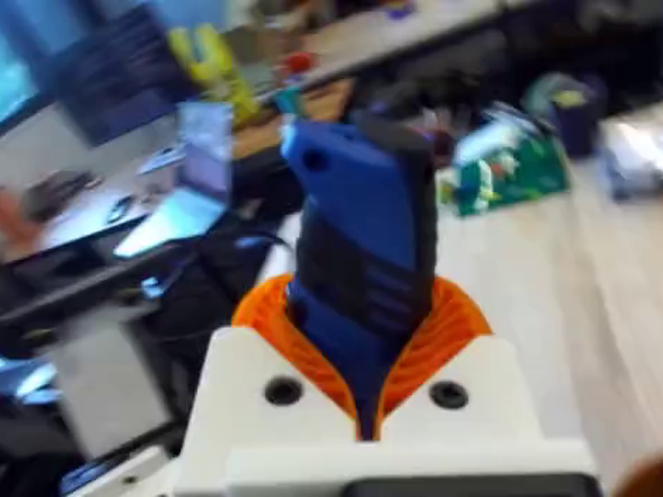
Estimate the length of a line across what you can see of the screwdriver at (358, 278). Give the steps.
Actual span ≈ 3.9 cm
Endpoints: (294, 280), (434, 276)
Apparent span = √((434 − 294)² + (280 − 276)²) = 140 px
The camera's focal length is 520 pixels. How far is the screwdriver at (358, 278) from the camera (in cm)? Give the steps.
Depth = focal length × actual span ÷ apparent span = 520 × 3.9 ÷ 140 = 14.5 cm
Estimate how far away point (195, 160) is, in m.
1.25
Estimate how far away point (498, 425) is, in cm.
10.5
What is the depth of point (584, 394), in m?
0.47
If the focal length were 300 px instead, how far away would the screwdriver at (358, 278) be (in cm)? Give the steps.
Depth = focal length × actual span ÷ apparent span = 300 × 3.9 ÷ 140 = 8.4 cm
